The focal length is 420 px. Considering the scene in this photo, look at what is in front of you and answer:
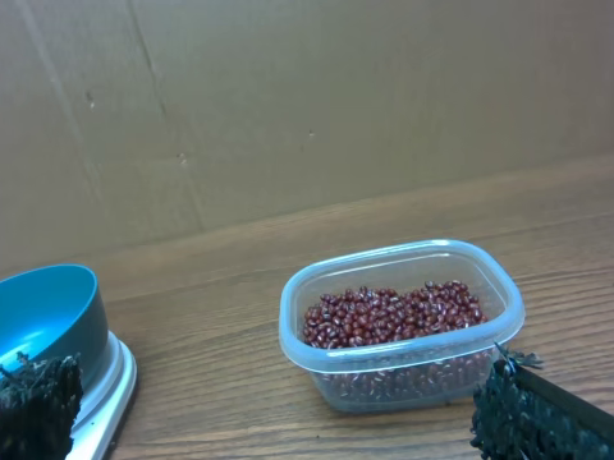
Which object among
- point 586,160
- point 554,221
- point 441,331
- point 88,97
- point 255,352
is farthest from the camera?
point 586,160

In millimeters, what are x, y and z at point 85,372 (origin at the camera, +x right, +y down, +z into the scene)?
(-167, 108, 304)

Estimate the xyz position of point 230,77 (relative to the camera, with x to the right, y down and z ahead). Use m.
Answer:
(-0.104, -0.207, 0.556)

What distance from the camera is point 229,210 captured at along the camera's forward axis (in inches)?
25.10

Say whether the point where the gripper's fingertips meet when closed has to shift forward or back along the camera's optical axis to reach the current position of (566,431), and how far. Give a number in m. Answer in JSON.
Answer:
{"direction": "back", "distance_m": 0.022}

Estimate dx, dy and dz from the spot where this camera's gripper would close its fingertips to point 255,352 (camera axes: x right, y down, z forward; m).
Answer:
(-0.042, 0.077, 0.282)

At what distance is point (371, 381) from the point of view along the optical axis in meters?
0.270

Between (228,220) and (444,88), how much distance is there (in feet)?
1.196

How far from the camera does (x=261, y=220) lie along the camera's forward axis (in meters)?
0.640

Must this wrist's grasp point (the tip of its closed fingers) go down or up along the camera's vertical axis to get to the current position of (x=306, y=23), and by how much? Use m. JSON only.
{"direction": "up", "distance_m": 0.300}

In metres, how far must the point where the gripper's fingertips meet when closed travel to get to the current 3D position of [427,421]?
0.229

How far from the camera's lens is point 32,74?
54.3 centimetres

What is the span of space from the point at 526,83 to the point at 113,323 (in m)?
0.613

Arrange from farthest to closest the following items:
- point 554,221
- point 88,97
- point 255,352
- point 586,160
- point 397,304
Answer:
point 586,160 → point 88,97 → point 554,221 → point 255,352 → point 397,304

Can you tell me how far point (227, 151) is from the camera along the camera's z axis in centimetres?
59.9

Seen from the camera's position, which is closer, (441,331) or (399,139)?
(441,331)

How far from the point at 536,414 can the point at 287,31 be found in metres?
0.545

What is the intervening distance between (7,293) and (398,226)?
430mm

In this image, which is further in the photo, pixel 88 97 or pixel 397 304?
pixel 88 97

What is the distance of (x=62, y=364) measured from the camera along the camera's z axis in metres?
0.086

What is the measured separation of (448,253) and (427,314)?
2.35 inches

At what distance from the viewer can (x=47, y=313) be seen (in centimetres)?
38.1

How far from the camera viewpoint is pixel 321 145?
1.973 ft

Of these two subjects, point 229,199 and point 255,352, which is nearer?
point 255,352

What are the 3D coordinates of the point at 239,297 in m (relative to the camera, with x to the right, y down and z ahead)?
(-0.075, 0.075, 0.460)

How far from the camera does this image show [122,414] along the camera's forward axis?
339 mm

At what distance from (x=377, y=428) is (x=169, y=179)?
466 millimetres
